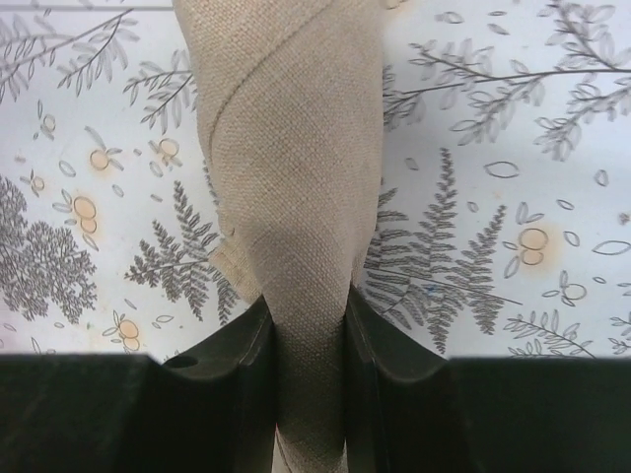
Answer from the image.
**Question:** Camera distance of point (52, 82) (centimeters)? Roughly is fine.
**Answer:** 16 centimeters.

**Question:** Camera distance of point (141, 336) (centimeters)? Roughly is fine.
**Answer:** 18 centimeters.

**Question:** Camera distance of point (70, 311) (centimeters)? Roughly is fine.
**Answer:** 19 centimeters.

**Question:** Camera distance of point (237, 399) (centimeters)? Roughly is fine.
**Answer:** 6 centimeters.

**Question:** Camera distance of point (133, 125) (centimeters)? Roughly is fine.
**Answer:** 15 centimeters.

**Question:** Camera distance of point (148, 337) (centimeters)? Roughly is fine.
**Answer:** 18 centimeters.

